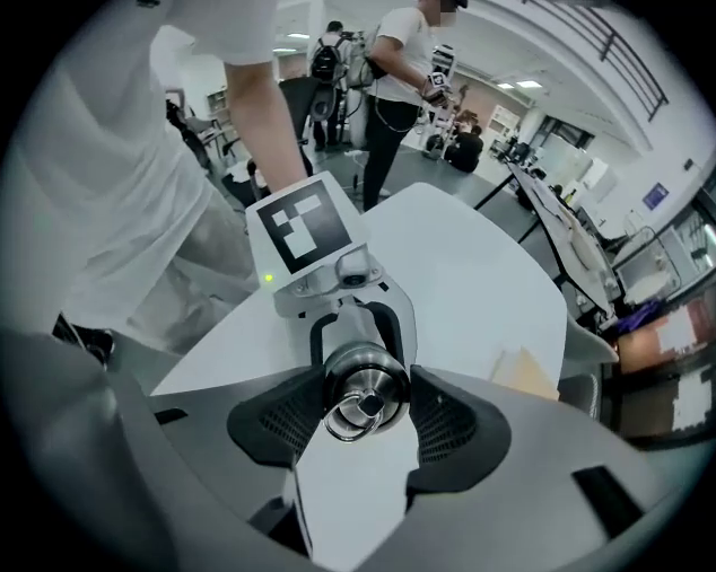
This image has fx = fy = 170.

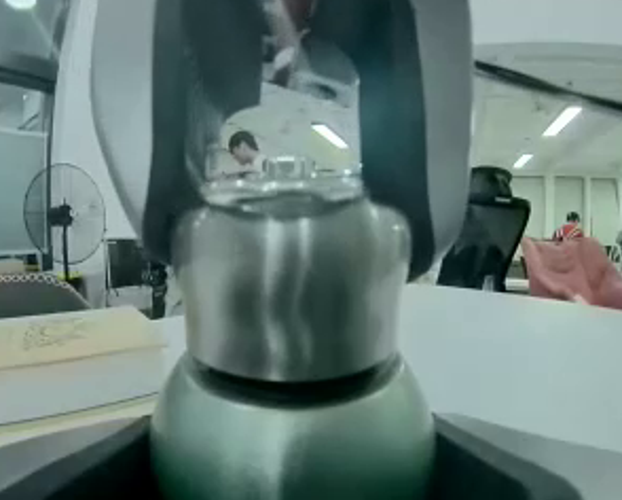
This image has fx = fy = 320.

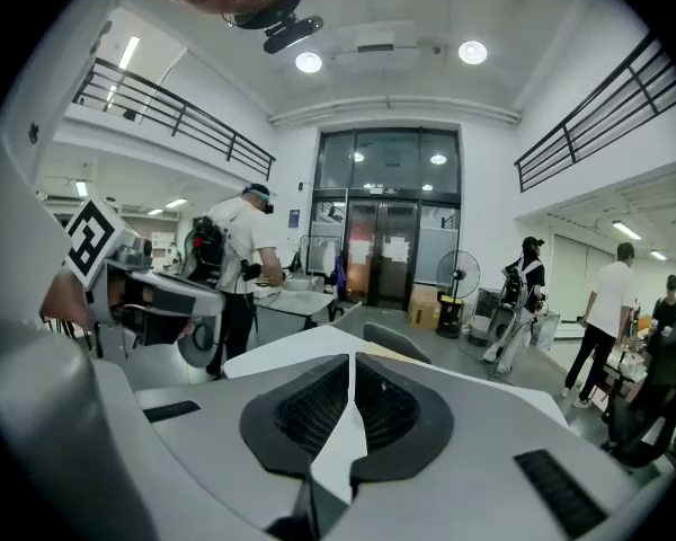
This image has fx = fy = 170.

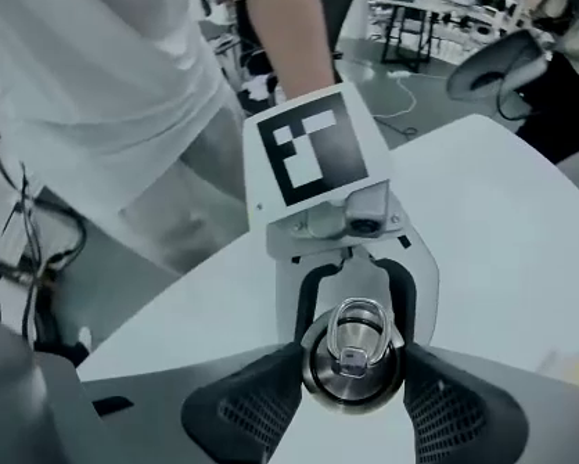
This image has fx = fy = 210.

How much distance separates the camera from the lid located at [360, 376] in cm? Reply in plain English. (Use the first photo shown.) The distance between the lens and the lid located at [360, 376] is 10.4 cm.
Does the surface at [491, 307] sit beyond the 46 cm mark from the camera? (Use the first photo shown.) no
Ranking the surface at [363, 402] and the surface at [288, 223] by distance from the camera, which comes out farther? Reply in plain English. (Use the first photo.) Between the surface at [363, 402] and the surface at [288, 223], the one lying at greater depth is the surface at [288, 223].
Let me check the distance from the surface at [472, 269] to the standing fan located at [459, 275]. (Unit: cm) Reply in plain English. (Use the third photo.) The vector from the surface at [472, 269] to the standing fan located at [459, 275] has a length of 26.5 cm.
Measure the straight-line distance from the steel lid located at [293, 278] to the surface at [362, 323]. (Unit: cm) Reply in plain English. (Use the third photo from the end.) The distance from the steel lid located at [293, 278] to the surface at [362, 323] is 1.8 cm.
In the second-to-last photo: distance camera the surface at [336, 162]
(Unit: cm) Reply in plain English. Along the camera's viewing axis, the surface at [336, 162] is 383.0 cm out.
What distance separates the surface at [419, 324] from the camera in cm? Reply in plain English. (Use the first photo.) The estimated depth of the surface at [419, 324] from the camera is 24.7 cm.
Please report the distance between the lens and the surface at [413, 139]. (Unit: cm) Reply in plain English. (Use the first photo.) The surface at [413, 139] is at a depth of 215.1 cm.
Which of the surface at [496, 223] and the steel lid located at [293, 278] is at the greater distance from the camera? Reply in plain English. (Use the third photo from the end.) Of the two, the surface at [496, 223] and the steel lid located at [293, 278], the farther is the surface at [496, 223].
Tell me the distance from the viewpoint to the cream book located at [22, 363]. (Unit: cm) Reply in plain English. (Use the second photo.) In camera coordinates, the cream book located at [22, 363] has a depth of 14.7 cm.
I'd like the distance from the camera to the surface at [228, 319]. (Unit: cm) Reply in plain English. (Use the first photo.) The range from the camera to the surface at [228, 319] is 23.5 cm.
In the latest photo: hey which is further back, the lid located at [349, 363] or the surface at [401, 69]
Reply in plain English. Measured from the camera, the farther of the lid located at [349, 363] and the surface at [401, 69] is the surface at [401, 69].
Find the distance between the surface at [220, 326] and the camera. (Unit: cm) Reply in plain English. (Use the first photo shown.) The range from the camera to the surface at [220, 326] is 22.9 cm.
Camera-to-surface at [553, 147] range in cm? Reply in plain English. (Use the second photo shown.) From the look of it, the surface at [553, 147] is 402.4 cm from the camera.
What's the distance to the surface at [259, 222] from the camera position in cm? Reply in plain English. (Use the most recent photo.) From the look of it, the surface at [259, 222] is 12.2 cm from the camera.
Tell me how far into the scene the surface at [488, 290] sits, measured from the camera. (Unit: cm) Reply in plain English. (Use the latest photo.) The surface at [488, 290] is at a depth of 16.5 cm.
